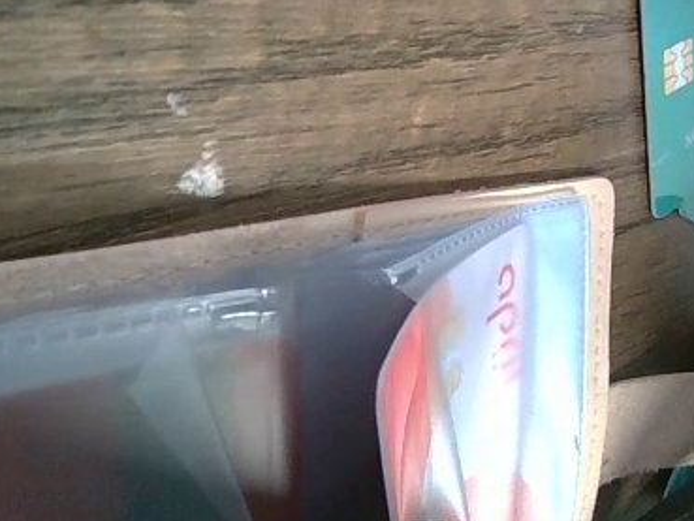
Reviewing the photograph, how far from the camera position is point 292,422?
90 mm

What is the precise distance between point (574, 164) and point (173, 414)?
7.7cm

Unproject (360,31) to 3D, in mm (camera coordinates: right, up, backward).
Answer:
(2, 27, -89)

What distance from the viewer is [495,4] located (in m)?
0.10

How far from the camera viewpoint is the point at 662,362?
15.5 cm

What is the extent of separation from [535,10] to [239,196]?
2.18 inches

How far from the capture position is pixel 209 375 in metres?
0.08

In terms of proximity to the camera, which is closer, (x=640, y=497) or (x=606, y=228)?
(x=606, y=228)

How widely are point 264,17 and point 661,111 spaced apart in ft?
0.28

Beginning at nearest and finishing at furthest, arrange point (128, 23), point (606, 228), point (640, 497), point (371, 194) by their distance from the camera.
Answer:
point (128, 23)
point (371, 194)
point (606, 228)
point (640, 497)

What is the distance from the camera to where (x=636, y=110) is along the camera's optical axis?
130mm

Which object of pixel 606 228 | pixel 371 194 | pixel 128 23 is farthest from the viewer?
pixel 606 228

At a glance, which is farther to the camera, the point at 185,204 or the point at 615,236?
the point at 615,236

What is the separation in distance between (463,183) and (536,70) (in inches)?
0.86

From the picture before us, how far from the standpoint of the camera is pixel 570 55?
0.12 meters

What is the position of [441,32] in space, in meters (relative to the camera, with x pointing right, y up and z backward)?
(0.012, 0.030, -0.097)

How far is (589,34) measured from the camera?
4.61 inches

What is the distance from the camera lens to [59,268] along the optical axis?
7.1 centimetres

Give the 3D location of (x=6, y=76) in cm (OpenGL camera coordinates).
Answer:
(-2.9, 1.6, -6.7)

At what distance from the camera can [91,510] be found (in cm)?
7.6

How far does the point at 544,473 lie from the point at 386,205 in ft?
0.20

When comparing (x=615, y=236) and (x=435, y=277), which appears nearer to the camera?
(x=435, y=277)

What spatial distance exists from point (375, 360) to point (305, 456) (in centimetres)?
1.5
